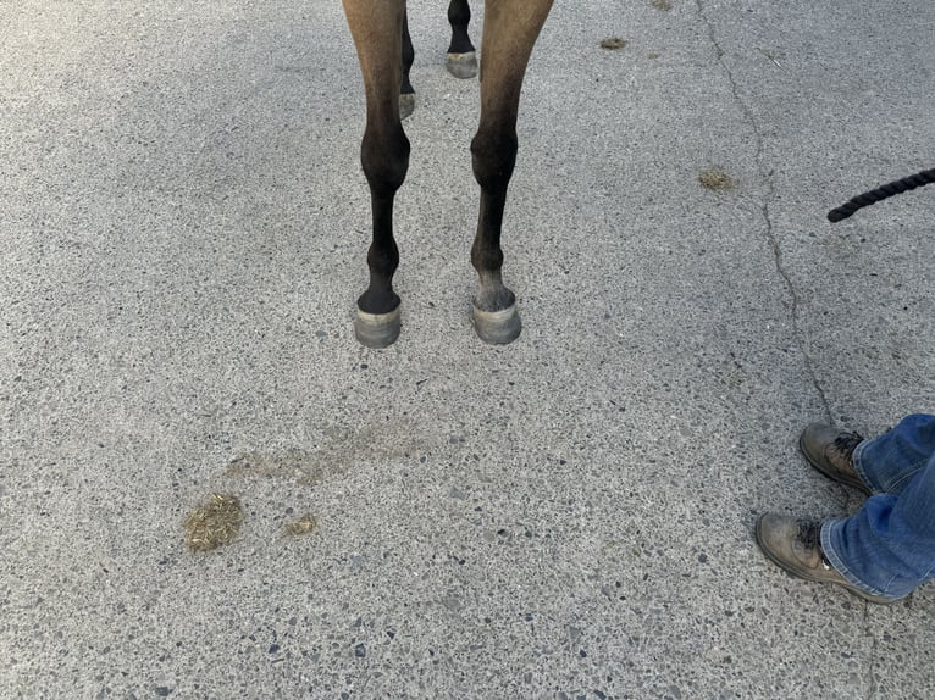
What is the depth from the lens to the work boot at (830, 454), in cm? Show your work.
Opposite edges: (805, 427), (867, 495)
Physical span across the view ≈ 25.3 cm
Span in pixels = √((867 - 805)² + (495 - 427)²) = 92 px
Focal length ≈ 710 px
Depth = focal length × physical span / span in pixels = 710 × 25.3 / 92 = 195.2 cm
